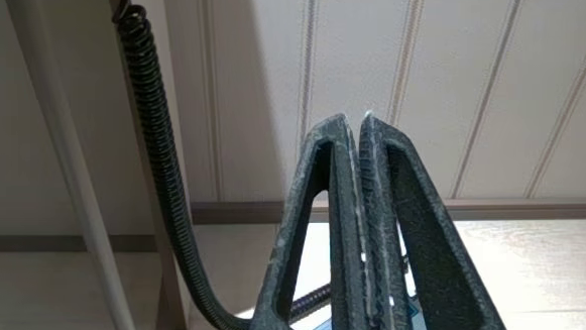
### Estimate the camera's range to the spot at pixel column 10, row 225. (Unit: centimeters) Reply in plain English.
The z-distance from the camera to the spot at pixel column 10, row 225 is 96.6 cm.

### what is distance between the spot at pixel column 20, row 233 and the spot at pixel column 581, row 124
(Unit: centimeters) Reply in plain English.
The spot at pixel column 20, row 233 and the spot at pixel column 581, row 124 are 83.1 cm apart.

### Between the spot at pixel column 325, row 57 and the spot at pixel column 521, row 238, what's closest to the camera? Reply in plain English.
Of the spot at pixel column 325, row 57 and the spot at pixel column 521, row 238, the lower depth value goes to the spot at pixel column 325, row 57.

